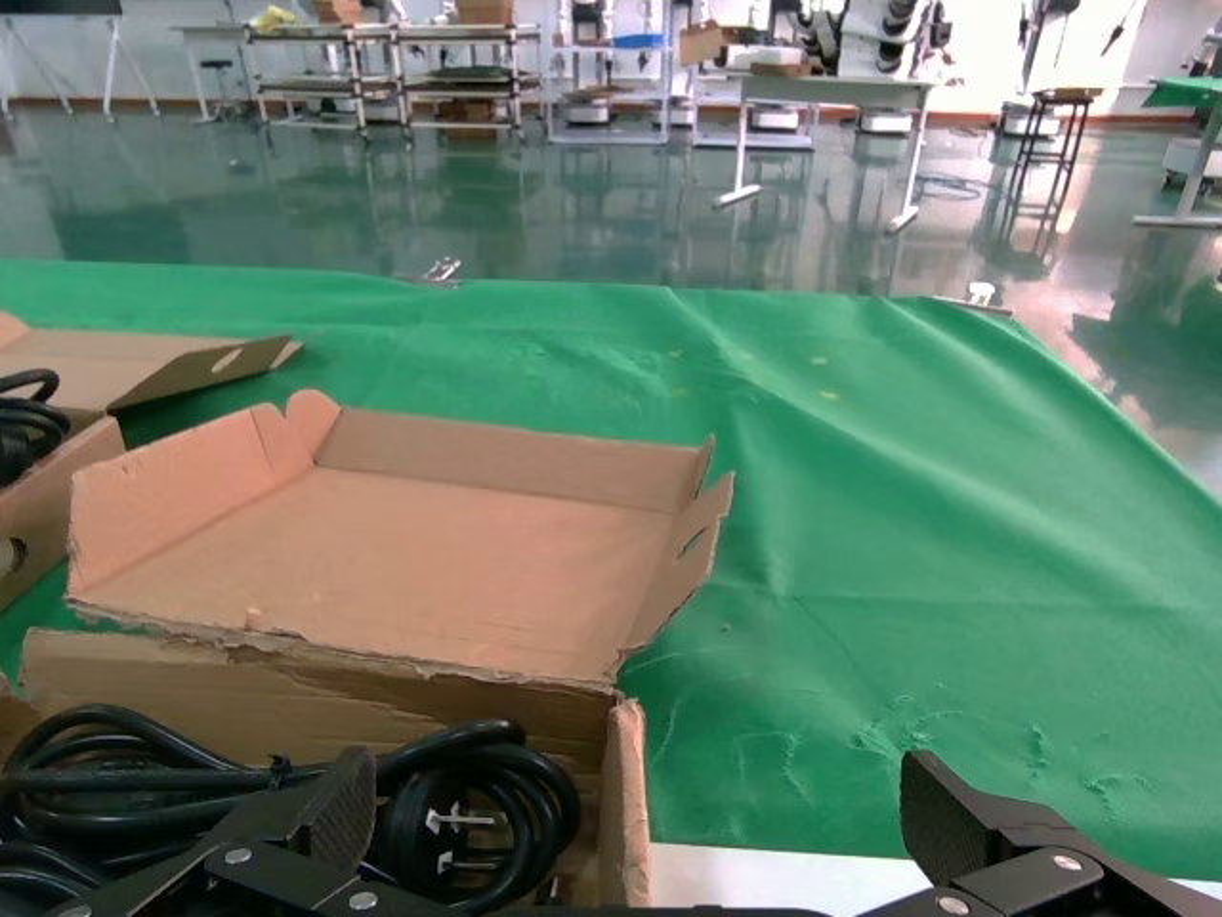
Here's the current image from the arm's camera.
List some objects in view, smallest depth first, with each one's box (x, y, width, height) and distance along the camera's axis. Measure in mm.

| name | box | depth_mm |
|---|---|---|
| black power cable | [0, 705, 580, 208] | 247 |
| open cardboard box | [11, 392, 722, 514] | 331 |
| black power cable | [0, 369, 71, 118] | 348 |
| open cardboard box | [0, 313, 300, 298] | 554 |
| open cardboard box | [678, 19, 49, 48] | 3129 |
| black stool | [1010, 88, 92, 118] | 3687 |
| metal shelf rack | [395, 25, 147, 118] | 4201 |
| metal shelf rack | [689, 65, 130, 86] | 4282 |
| metal shelf rack | [544, 0, 132, 145] | 4426 |
| metal shelf rack | [246, 25, 163, 118] | 4498 |
| black stool | [200, 59, 37, 63] | 4789 |

